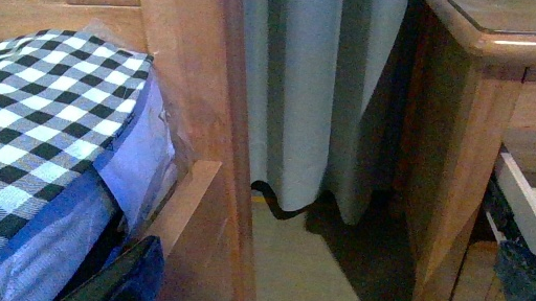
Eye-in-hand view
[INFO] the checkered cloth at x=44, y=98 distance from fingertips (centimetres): 20.5
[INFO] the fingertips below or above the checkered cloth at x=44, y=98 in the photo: below
